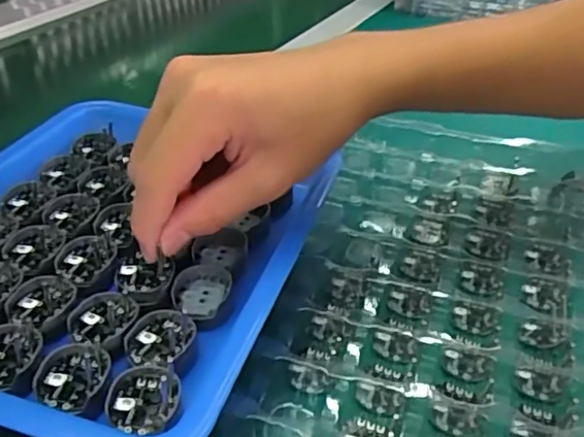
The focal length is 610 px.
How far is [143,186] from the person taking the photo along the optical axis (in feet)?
0.786

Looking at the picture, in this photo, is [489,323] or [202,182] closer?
[202,182]

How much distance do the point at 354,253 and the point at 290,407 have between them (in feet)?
0.361

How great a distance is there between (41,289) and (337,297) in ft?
0.466

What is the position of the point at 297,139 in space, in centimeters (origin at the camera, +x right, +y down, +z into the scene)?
(0.2, -3.2, 24.8)

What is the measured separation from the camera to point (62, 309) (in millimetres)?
255

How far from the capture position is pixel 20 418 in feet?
0.654

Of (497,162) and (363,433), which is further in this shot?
(497,162)

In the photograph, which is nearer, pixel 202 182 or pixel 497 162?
pixel 202 182

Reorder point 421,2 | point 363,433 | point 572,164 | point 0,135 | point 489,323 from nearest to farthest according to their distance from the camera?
point 363,433 → point 489,323 → point 572,164 → point 421,2 → point 0,135

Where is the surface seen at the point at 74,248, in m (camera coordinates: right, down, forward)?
(-0.101, 0.014, 0.285)

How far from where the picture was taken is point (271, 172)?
9.79 inches

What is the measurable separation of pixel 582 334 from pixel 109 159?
0.263m

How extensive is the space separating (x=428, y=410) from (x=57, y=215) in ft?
0.653

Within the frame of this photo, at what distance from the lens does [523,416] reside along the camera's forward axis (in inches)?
10.03

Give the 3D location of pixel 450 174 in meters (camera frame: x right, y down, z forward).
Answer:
(0.106, -0.029, 0.409)

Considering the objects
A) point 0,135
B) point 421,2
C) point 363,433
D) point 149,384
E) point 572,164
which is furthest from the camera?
point 0,135

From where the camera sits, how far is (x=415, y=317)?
303 mm

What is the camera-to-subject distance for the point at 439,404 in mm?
260

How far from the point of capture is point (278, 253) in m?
0.276

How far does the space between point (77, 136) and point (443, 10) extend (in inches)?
19.11

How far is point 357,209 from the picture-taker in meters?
0.365

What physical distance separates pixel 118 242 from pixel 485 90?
0.196m
